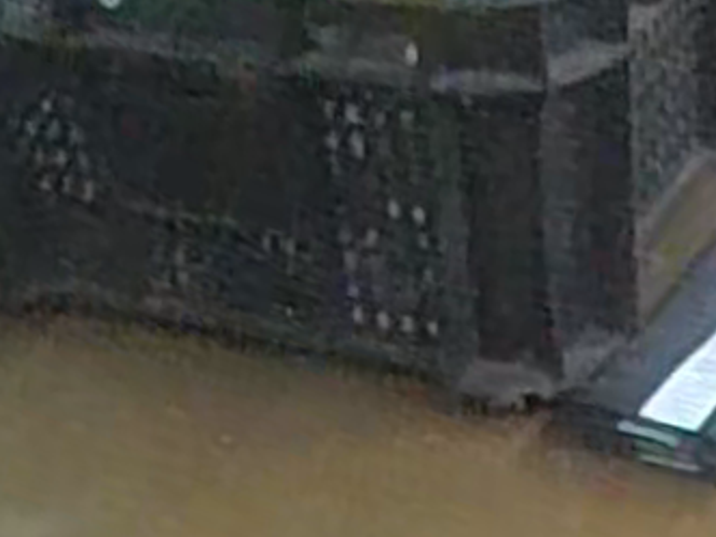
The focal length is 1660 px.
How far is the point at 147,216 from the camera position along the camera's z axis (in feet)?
2.598

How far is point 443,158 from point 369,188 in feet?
0.140

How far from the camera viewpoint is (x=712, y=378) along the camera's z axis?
26.46 inches

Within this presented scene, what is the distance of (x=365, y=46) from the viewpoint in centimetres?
67.3

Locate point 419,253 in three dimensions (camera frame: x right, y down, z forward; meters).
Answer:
(0.027, -0.007, 0.719)

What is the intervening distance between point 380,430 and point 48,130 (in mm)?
213

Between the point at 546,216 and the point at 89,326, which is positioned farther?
the point at 89,326

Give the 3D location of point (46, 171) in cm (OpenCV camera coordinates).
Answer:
(-14.6, -4.6, 80.1)

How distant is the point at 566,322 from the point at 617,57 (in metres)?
0.117

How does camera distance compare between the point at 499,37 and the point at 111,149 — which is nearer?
the point at 499,37

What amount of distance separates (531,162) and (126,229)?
0.222m

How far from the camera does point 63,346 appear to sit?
800 mm

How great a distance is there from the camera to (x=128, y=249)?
797 mm

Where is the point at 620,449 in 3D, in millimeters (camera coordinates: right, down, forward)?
(108, 75, 679)

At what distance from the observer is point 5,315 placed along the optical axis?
0.823 m

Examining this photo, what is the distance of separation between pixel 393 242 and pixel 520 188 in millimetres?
73

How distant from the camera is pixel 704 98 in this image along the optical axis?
0.814 metres

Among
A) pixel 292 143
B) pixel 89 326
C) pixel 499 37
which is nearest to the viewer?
pixel 499 37

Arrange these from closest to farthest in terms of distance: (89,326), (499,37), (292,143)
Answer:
(499,37) < (292,143) < (89,326)

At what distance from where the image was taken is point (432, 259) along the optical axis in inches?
28.23

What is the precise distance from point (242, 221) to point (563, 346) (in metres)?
0.163

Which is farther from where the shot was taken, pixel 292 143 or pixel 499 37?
pixel 292 143

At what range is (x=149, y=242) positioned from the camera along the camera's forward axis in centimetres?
79.3
